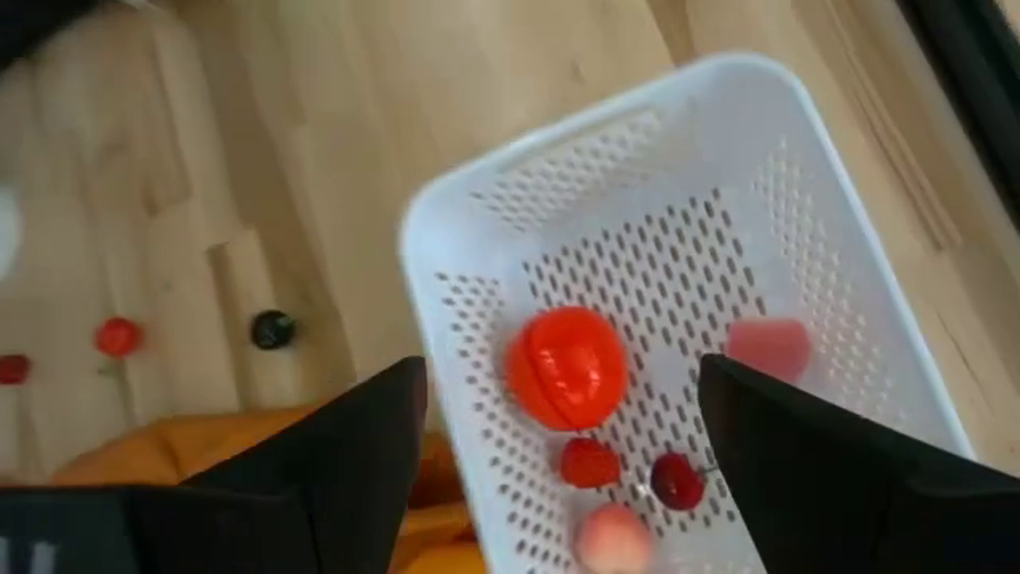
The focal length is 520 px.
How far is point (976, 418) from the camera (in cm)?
20.8
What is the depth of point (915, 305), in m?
0.217
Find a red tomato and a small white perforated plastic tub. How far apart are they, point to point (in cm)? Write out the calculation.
Red tomato: pixel (118, 335), depth ≈ 33.5 cm
Small white perforated plastic tub: pixel (666, 212), depth ≈ 24.8 cm
Offset in the image plane ≈ 34.0 cm
Depth offset = 33.5 - 24.8 = 8.7 cm
Straight-line distance = √(offset in the image plane² + depth offset²) = √(34.0² + 8.7²) = 35.1 cm
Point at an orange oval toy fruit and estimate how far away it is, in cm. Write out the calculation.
Location: (568, 356)
Opposite edges: (566, 308), (566, 429)
Apparent size = 429 - 308 = 121 px
Real size ≈ 5.0 cm
Depth = focal length · real size / apparent size = 520 · 5.0 / 121 = 21.5 cm
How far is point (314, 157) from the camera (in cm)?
31.7
